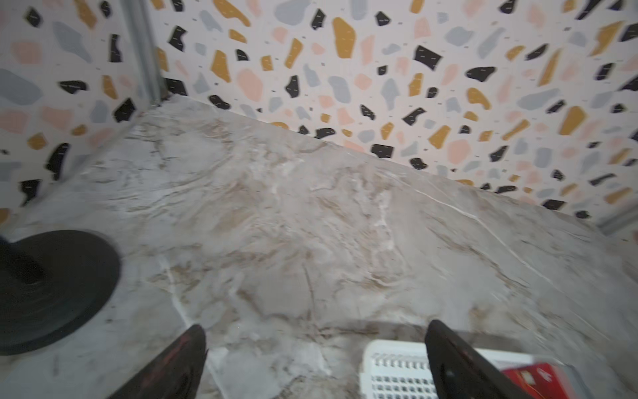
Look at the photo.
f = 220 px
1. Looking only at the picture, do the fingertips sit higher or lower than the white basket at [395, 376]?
higher
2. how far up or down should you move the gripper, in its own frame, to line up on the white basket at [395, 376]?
0.184 meters down
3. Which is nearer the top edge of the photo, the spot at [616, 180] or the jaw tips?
the spot at [616, 180]
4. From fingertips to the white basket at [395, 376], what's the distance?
0.223 meters
